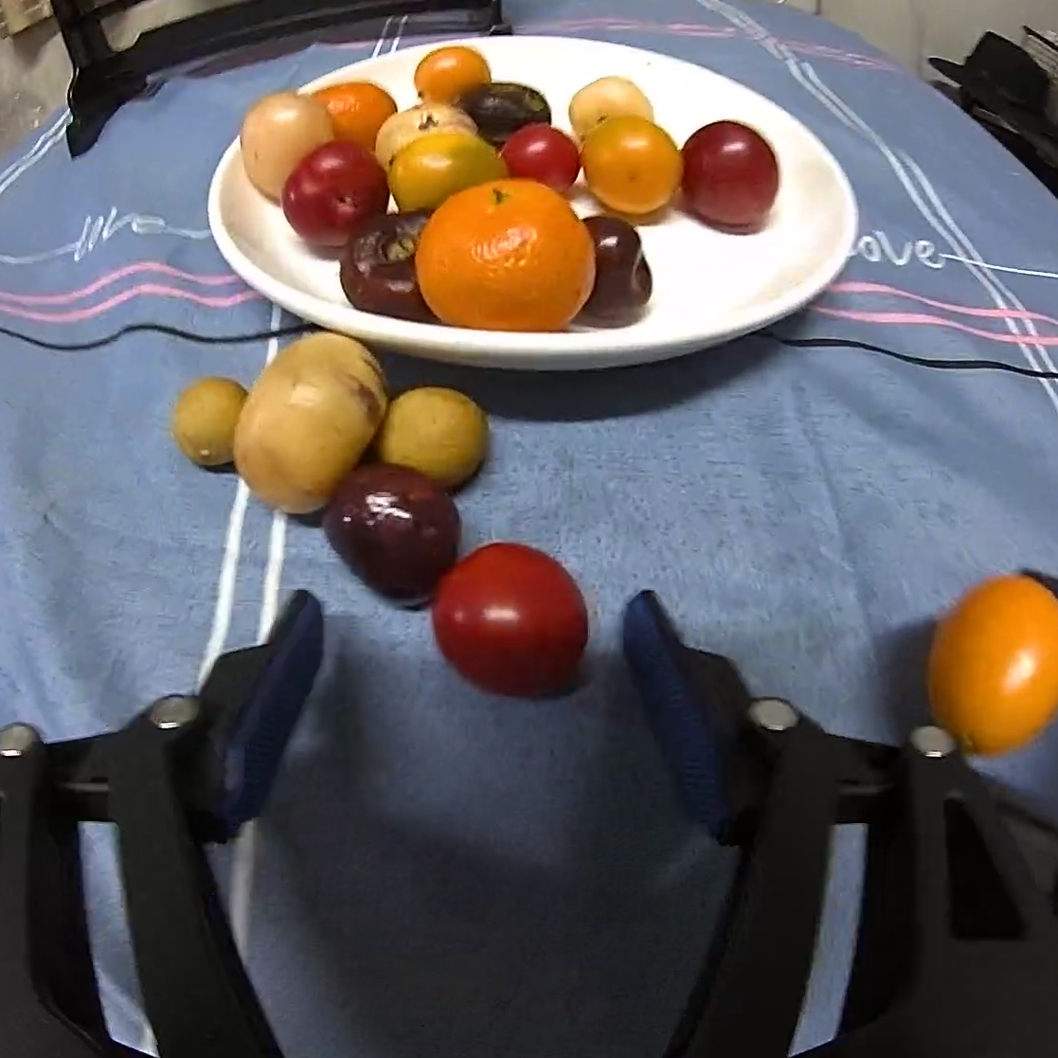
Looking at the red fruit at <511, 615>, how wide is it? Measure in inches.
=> 1.2 in
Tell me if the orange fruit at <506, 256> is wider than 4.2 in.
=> No
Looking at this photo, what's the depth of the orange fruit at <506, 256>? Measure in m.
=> 0.127 m
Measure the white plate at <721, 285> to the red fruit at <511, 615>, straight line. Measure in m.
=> 0.139 m
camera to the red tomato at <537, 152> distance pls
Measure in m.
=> 0.195 m
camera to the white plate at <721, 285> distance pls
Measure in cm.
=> 18.2 cm
